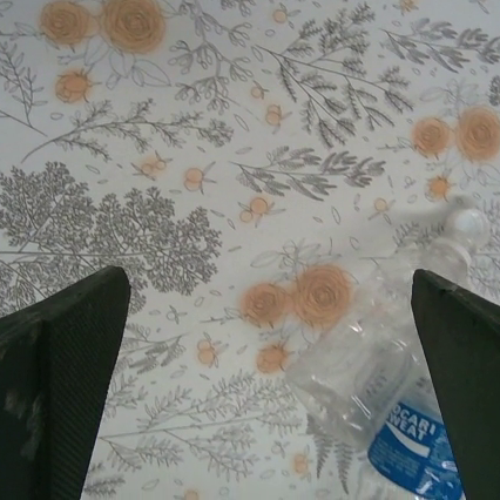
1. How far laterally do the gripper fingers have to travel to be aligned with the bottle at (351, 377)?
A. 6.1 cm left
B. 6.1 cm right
B.
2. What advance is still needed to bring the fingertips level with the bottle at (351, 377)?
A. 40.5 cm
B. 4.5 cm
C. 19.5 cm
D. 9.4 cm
B.
